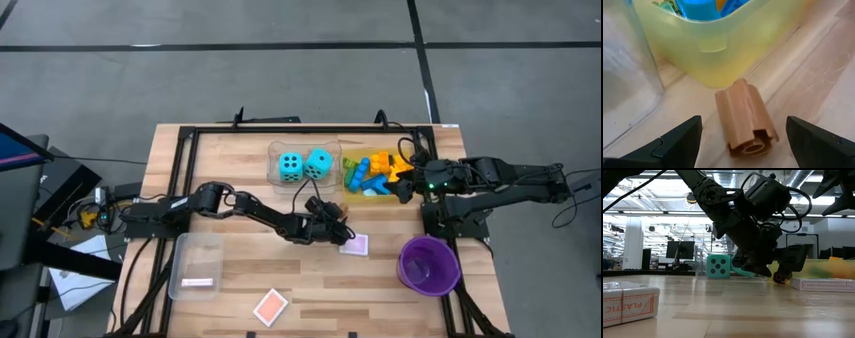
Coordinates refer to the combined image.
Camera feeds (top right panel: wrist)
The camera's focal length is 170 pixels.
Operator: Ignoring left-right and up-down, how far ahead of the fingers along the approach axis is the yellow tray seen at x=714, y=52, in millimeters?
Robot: 27 mm
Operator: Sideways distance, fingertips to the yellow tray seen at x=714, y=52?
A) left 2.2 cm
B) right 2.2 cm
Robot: A
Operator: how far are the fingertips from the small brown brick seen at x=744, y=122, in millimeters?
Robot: 14 mm
